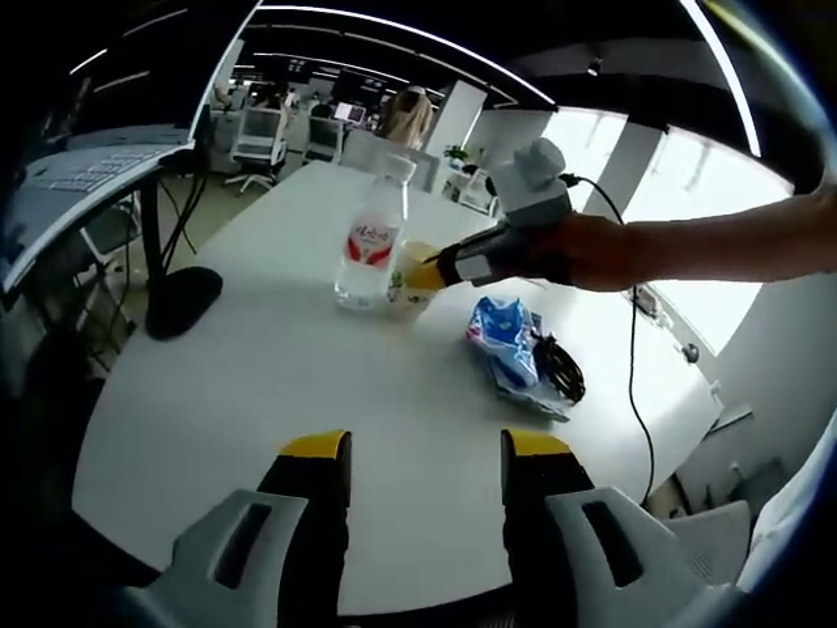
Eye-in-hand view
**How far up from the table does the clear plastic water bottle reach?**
Its top is 6.5 in up.

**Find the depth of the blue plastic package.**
14.1 in.

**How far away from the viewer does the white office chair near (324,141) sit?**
Looks like 88.9 in.

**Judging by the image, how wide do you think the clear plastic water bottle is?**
The clear plastic water bottle: about 1.9 in.

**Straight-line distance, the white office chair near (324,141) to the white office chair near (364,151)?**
It comes to 70.2 in.

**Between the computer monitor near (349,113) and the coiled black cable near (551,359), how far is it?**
The distance is about 135.6 in.

